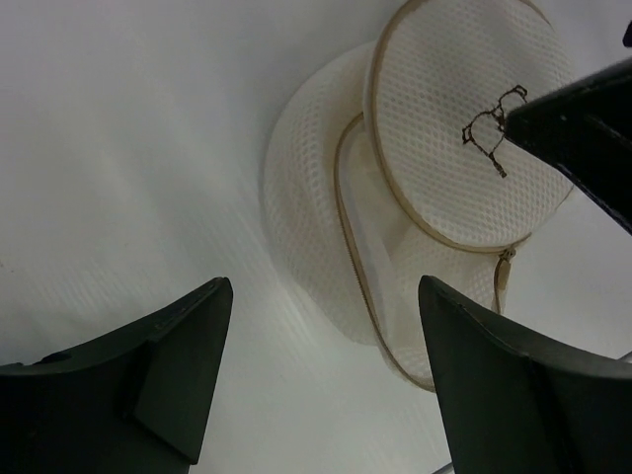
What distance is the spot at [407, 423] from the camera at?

~0.277 meters

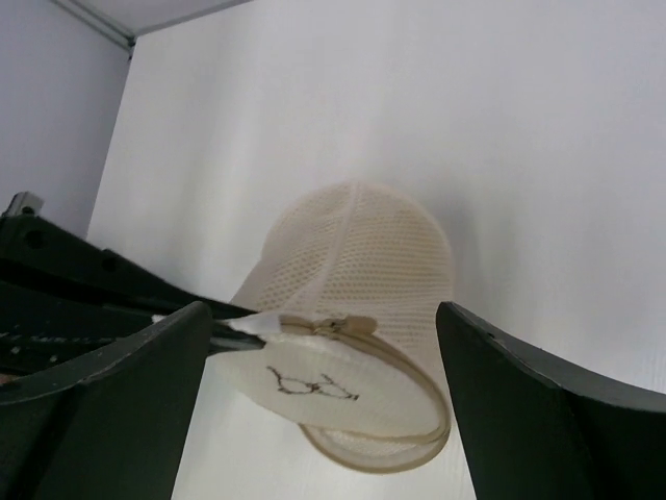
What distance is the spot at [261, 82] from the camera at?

~0.565 meters

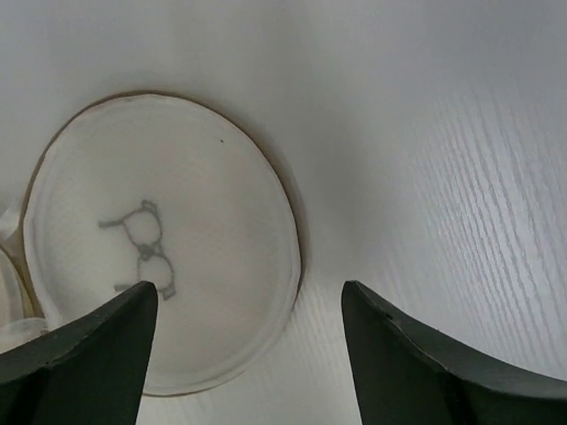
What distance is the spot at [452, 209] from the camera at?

~0.197 meters

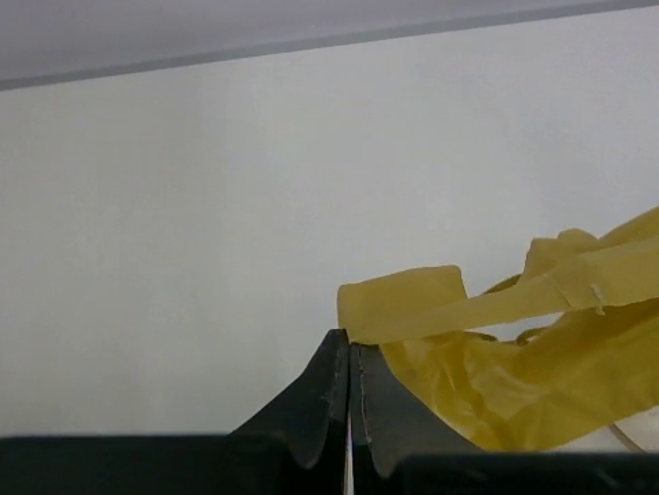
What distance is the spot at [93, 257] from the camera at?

~0.525 meters

